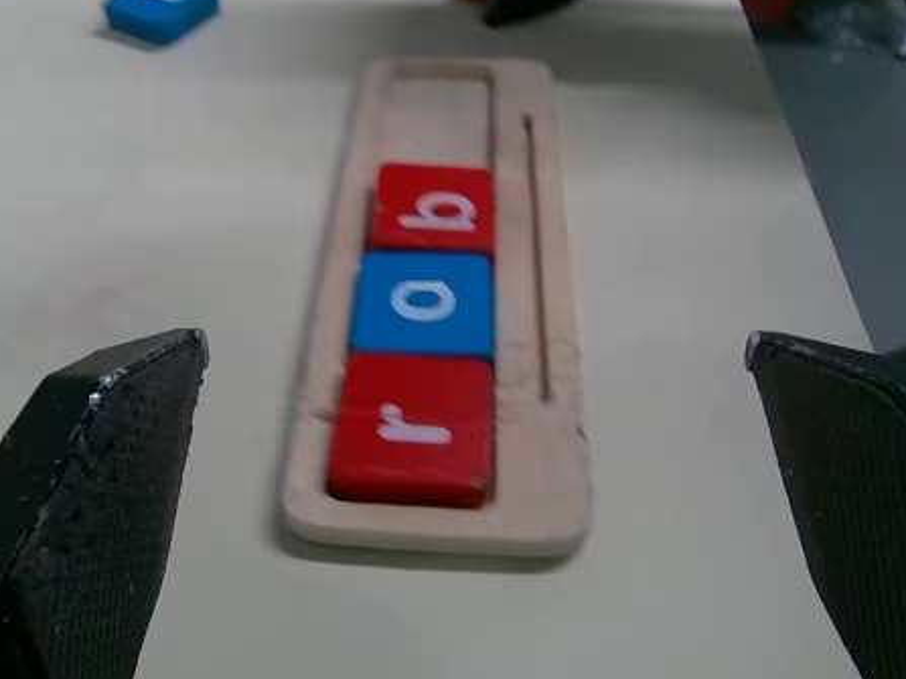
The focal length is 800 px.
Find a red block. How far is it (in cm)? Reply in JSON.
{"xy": [416, 414], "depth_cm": 16.2}
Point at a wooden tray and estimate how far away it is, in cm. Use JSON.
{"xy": [457, 114], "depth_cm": 24.8}
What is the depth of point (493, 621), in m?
0.14
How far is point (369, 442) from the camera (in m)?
0.16
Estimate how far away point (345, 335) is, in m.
0.18
